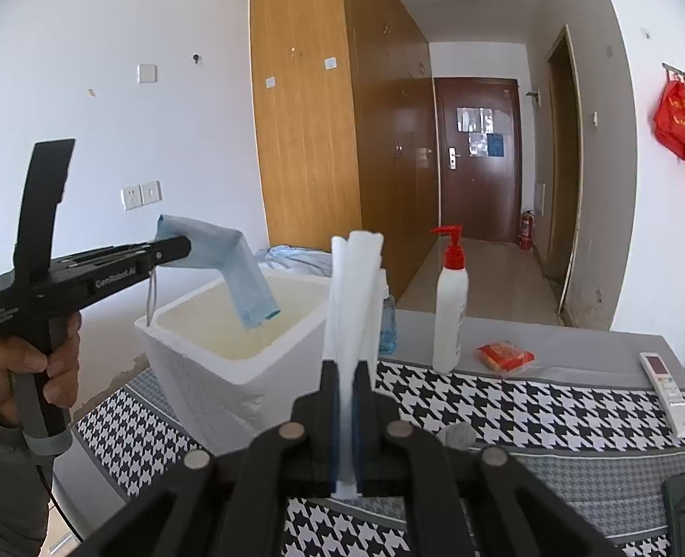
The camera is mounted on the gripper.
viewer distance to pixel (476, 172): 3331 millimetres
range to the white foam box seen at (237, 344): 364 millimetres
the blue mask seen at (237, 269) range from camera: 279 millimetres
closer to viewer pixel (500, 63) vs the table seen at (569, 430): the table seen at (569, 430)
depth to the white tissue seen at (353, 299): 126 millimetres
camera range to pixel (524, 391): 339 millimetres
